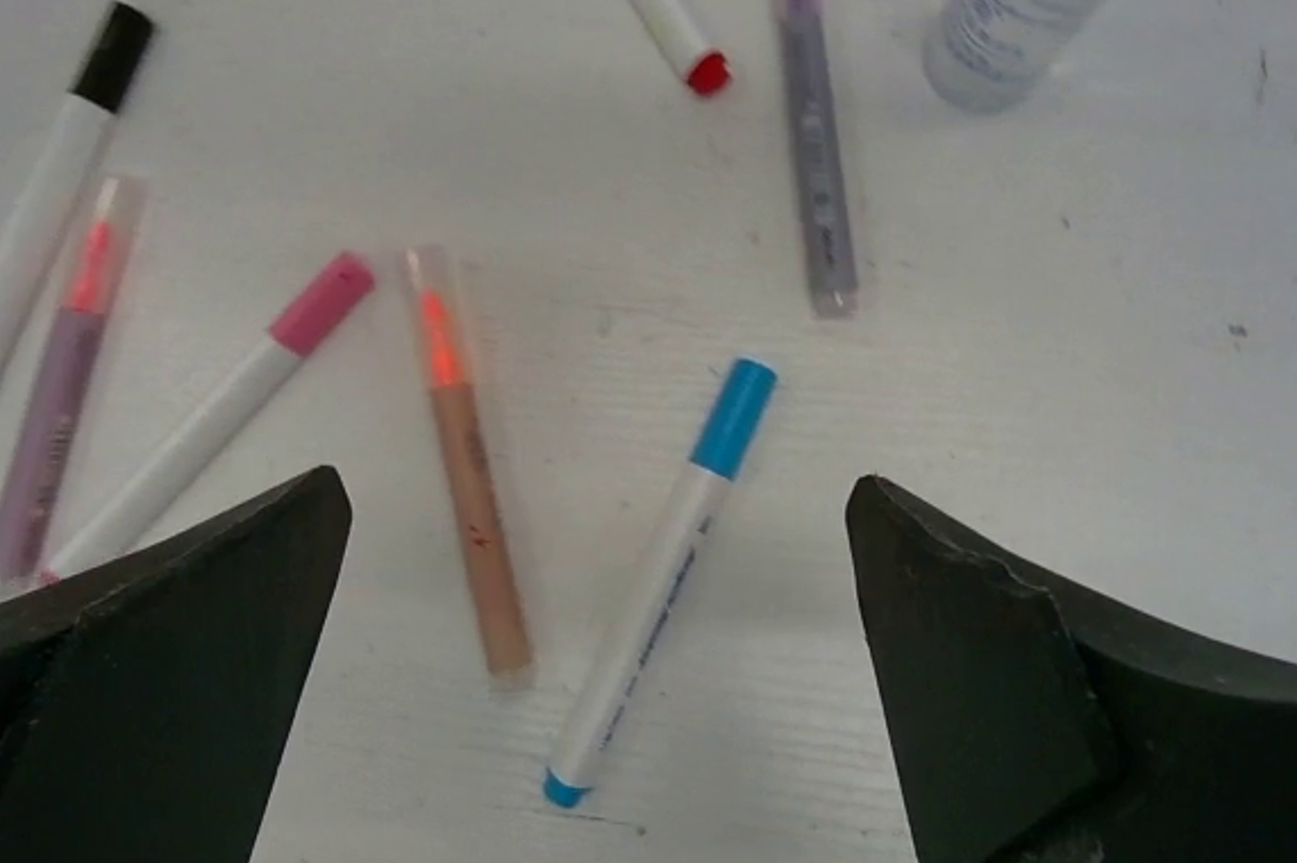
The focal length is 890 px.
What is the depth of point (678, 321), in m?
0.240
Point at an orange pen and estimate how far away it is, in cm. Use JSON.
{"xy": [453, 396], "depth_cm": 23.4}
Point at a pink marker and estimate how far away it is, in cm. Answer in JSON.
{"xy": [346, 282], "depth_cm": 24.0}
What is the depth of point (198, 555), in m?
0.104
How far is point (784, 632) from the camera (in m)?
0.230
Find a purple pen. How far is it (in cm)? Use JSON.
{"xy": [69, 362], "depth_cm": 24.4}
